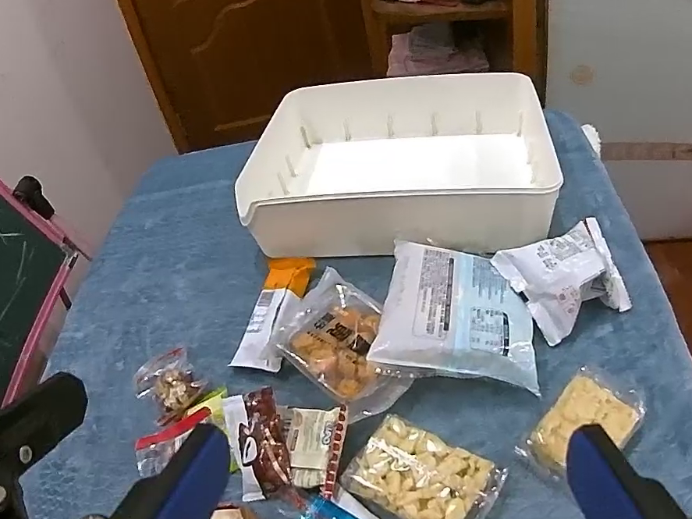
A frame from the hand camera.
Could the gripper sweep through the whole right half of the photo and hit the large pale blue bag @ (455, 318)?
yes
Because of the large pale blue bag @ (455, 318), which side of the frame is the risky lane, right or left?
right
